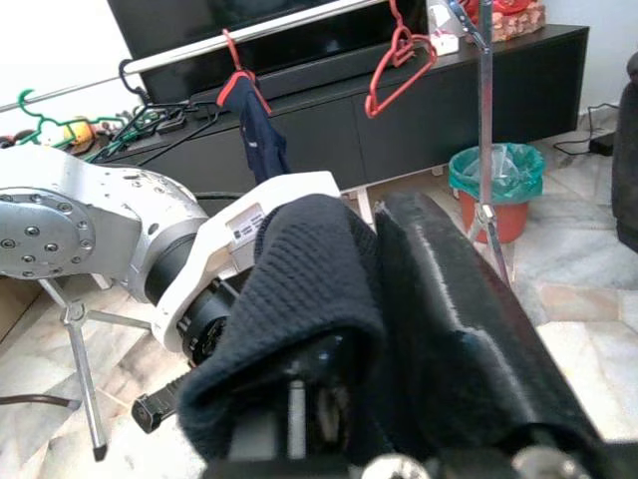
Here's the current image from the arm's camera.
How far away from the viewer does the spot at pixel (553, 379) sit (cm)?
6.2
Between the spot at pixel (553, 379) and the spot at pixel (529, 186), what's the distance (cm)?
114.4
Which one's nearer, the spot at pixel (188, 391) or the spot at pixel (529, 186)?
spot at pixel (188, 391)
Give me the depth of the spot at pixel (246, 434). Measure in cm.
6.3
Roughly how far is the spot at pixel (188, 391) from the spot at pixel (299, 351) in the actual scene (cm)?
2.0
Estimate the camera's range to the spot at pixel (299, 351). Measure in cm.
6.3
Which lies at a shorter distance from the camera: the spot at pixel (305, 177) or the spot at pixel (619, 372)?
spot at pixel (305, 177)
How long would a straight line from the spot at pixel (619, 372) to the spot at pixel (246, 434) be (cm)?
105.5
